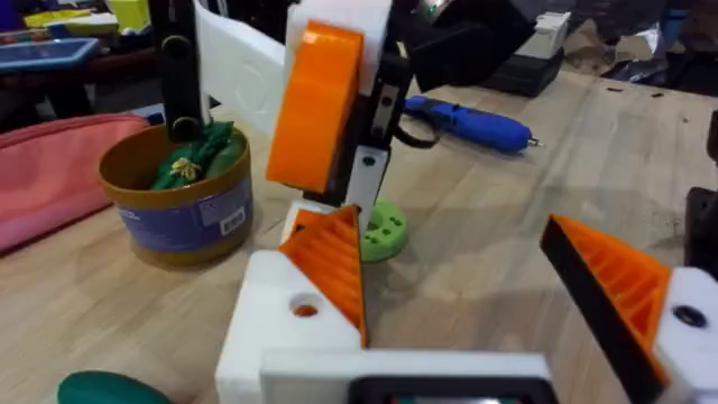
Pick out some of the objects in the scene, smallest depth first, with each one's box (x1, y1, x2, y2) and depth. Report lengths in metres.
- dark green object: [150, 122, 233, 190], 0.367 m
- brown plant pot: [99, 126, 252, 266], 0.369 m
- dark green object: [205, 136, 245, 180], 0.385 m
- green round object: [361, 201, 408, 263], 0.409 m
- pink pouch: [0, 114, 148, 251], 0.445 m
- blue screwdriver: [404, 95, 543, 154], 0.566 m
- blue tablet: [0, 38, 100, 73], 1.215 m

